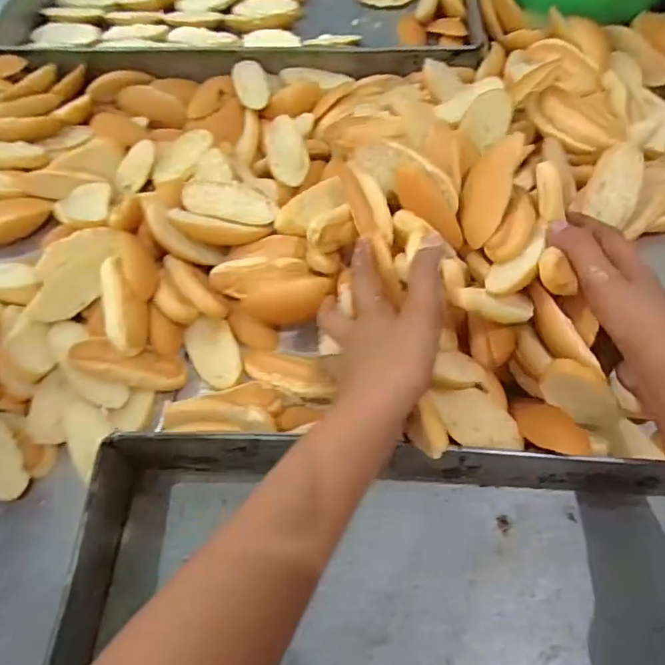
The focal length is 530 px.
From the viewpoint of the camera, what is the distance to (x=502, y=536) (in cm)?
40.1

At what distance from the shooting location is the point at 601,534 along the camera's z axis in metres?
0.40

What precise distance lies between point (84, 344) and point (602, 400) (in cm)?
39.8

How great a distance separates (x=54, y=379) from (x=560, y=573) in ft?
1.40

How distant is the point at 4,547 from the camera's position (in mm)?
409

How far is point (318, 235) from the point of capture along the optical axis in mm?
445

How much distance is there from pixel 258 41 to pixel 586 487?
2.172ft

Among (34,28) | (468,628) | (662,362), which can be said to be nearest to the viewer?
(662,362)

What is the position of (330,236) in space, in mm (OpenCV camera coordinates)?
(-1, -82, 457)

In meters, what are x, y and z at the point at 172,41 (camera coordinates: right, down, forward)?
(-0.218, -0.395, 0.721)

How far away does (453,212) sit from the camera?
414 millimetres

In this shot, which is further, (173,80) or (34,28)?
(34,28)

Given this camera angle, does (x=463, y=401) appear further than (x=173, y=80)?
No

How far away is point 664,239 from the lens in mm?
552

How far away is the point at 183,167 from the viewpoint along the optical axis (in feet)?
1.87

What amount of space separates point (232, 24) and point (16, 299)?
495 millimetres

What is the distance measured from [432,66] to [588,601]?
48.6 centimetres

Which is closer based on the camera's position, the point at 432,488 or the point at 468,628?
the point at 468,628

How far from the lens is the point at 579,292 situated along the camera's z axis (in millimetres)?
369

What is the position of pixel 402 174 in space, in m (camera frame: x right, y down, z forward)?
(0.055, -0.123, 0.413)

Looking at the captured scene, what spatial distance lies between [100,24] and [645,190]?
28.86 inches

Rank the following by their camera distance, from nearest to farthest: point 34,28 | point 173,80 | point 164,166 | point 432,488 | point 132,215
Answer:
point 432,488 → point 132,215 → point 164,166 → point 173,80 → point 34,28

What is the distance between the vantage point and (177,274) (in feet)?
1.59
